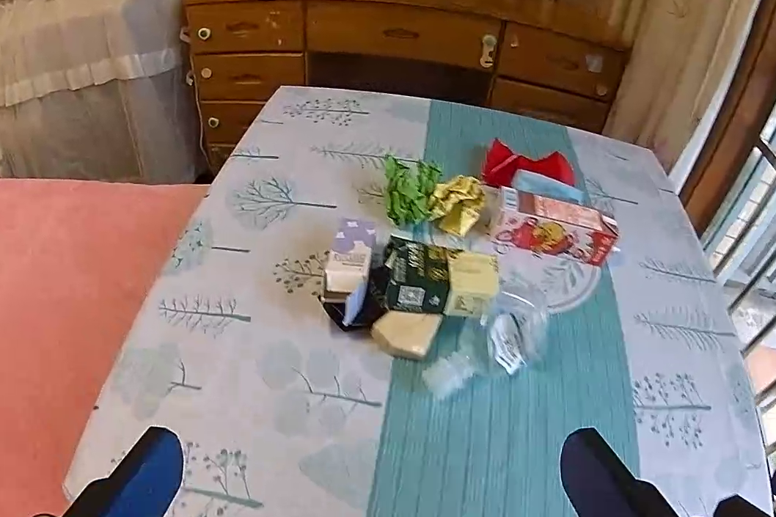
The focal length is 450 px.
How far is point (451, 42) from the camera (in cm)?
97.2
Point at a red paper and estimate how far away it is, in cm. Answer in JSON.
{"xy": [500, 164], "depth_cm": 52.5}
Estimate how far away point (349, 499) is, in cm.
30.7
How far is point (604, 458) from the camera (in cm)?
8.7
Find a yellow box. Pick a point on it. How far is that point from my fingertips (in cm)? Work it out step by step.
Where the fingertips would meet: pixel (365, 422), depth ≈ 13.1 cm
Yellow box: pixel (471, 270), depth ≈ 37.0 cm
Forward = object depth − fingertip depth = 37.0 − 13.1 = 23.9 cm
Right of the fingertips ≈ 8.8 cm
Down from the fingertips ≈ -6.3 cm
Distance = √(forward² + right² + down²) = √(23.9² + 8.8² + (-6.3)²) = 26.2 cm
